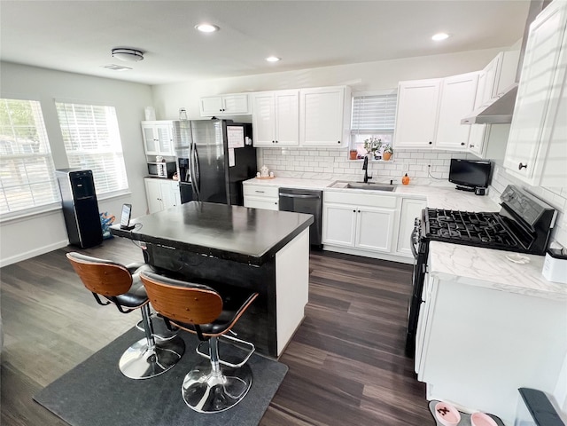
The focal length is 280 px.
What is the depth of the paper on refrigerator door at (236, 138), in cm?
414.8
